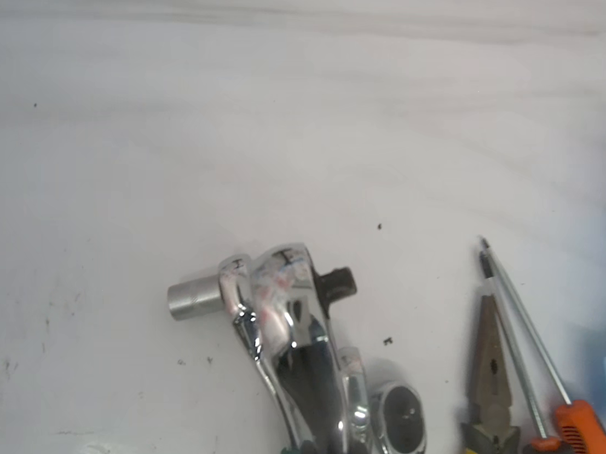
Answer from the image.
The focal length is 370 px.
Question: Please report the distance between the lens and the surface at (351,128).
Answer: 232 mm.

Question: Report the depth value at the surface at (315,22).
Answer: 251 mm.

Question: What's the length of the vector from the surface at (315,22) to the surface at (144,86)?
Answer: 113 mm.

Question: How far apart are the surface at (427,215) and the surface at (351,128) in real space, point to point?
Answer: 69 mm.

Question: what's the real distance the surface at (74,56) to the surface at (526,377)
Answer: 308 mm.

Question: How far is the surface at (427,215) from me, looking through this camera?
Answer: 223 mm.

Question: Depth estimate for the surface at (526,377), please.
Answer: 200 mm.

Question: Is the surface at (74,56) out past 500 mm from the camera? True or false?
Answer: False.

